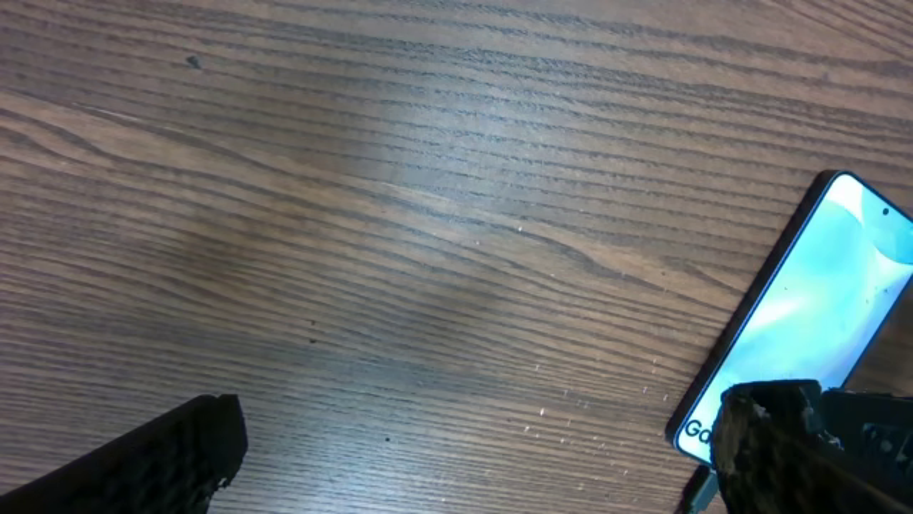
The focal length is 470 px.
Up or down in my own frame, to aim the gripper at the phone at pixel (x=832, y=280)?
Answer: down
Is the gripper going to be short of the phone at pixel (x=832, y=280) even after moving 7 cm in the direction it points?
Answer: yes
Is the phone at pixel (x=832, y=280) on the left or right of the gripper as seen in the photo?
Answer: right
